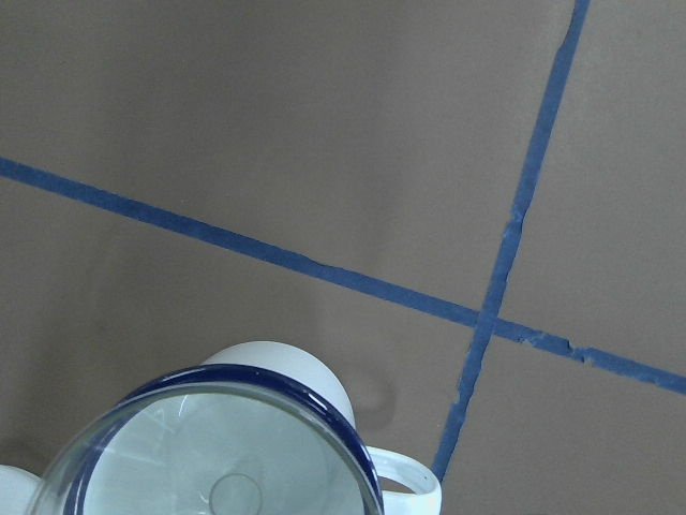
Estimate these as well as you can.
> How much distance separates the camera from pixel (57, 358)?
275 millimetres
> quick q: pixel (631, 92) under 150 millimetres from the cam?
nope
> What is the depth value of pixel (382, 369)?
278 millimetres
> What distance separates pixel (123, 134) from the camera?
270 millimetres
> If I'm looking through this camera, how far away is pixel (16, 89)?
269 millimetres
> At what distance from the camera does pixel (565, 399) appear?
280 millimetres
> What's the depth of pixel (132, 24) in this frame?
270 millimetres
